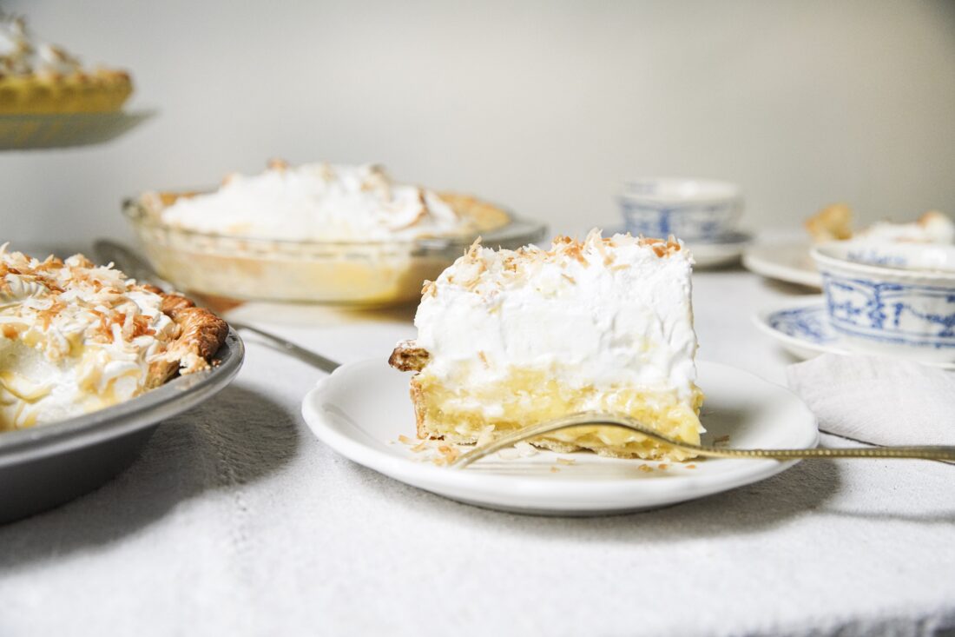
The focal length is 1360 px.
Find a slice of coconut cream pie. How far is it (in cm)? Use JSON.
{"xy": [559, 345], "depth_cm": 52.2}
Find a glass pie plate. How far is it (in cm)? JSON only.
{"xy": [306, 262], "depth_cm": 70.5}
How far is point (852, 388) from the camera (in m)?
0.569
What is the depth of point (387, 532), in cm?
47.1
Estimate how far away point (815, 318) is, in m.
0.705
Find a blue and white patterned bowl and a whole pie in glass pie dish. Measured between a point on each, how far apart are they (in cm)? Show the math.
Blue and white patterned bowl: pixel (681, 208), depth ≈ 89.5 cm
Whole pie in glass pie dish: pixel (315, 235), depth ≈ 73.5 cm
Gap across the image ≈ 22.4 cm
Depth gap = 89.5 - 73.5 = 16.0 cm
Distance = √(gap across the image² + depth gap²) = √(22.4² + 16.0²) = 27.5 cm
